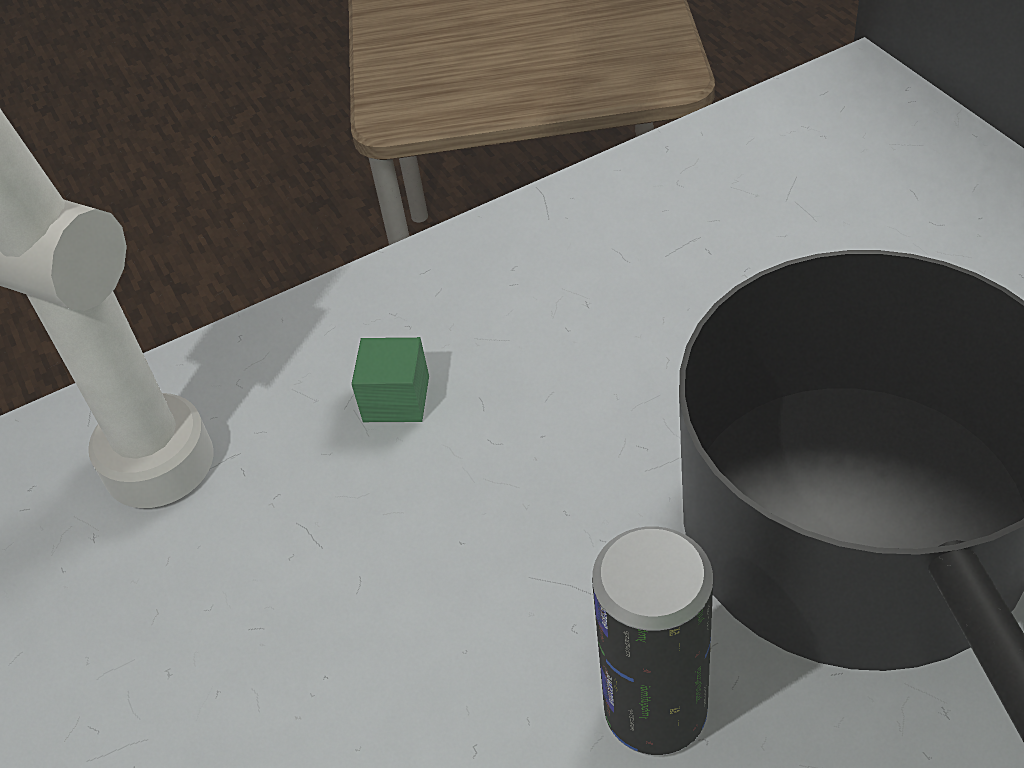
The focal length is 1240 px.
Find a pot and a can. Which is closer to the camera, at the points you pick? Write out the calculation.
Pot: at (863, 455), depth: about 73.0 cm
Can: at (654, 637), depth: about 53.2 cm
Compare the depths: 53.2 < 73.0
Closer to the camera: can
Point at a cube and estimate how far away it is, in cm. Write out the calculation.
Location: (390, 379)
Opposite edges: (390, 338), (390, 421)
Apparent size = 421 - 338 = 83 px
Actual size: about 5.3 cm
Distance from the camera = focal length * actual size / apparent size = 1240 * 5.3 / 83 = 79.2 cm
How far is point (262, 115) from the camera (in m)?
2.292
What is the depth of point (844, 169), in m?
0.904
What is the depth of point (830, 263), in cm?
68.9
